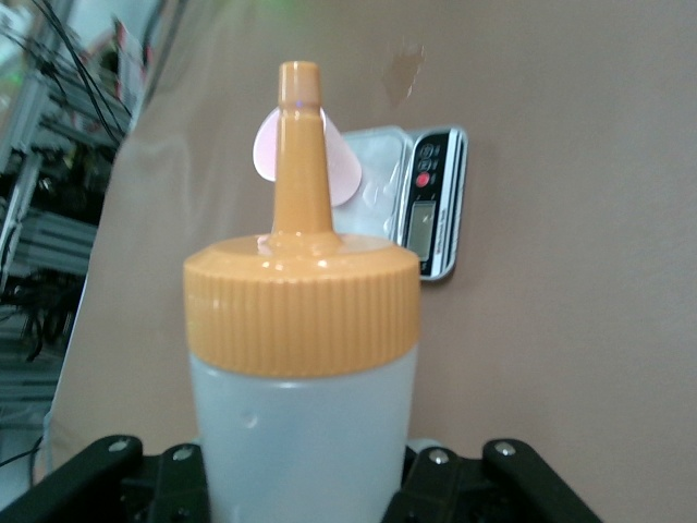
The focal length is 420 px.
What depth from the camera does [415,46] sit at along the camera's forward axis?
1.520 ft

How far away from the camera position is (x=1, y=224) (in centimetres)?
113.0

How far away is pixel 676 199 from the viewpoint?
0.309 meters

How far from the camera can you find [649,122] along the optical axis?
0.329 m

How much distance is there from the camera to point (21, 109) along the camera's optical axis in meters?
1.113

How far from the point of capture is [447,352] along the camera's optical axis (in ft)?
1.203

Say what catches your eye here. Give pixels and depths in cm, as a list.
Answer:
- cup (347, 172): 38.3 cm
- sauce bottle (304, 360): 6.6 cm

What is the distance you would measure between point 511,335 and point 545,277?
0.054 m

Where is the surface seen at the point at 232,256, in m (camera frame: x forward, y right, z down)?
(0.076, -0.021, -0.001)

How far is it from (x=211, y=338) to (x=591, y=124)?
0.383 metres

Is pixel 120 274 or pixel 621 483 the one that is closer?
pixel 621 483

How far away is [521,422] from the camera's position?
325 mm

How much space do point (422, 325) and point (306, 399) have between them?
326 mm

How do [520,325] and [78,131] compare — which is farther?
[78,131]

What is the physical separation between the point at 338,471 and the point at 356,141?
0.385 m

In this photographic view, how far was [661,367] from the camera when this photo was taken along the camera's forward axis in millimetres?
290

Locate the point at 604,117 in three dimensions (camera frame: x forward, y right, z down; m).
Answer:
(0.347, 0.211, -0.122)

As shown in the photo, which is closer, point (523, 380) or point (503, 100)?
point (523, 380)
